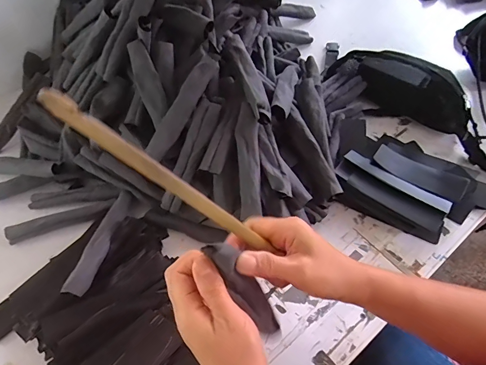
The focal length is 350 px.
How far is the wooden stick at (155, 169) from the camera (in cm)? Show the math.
Endpoints: (39, 91), (280, 254)
Physical span: about 23.2 cm
Span in pixels = sqrt((280 - 39)^2 + (254 - 91)^2) = 291 px
Depth = focal length * physical span / span in pixels = 350 * 23.2 / 291 = 27.9 cm
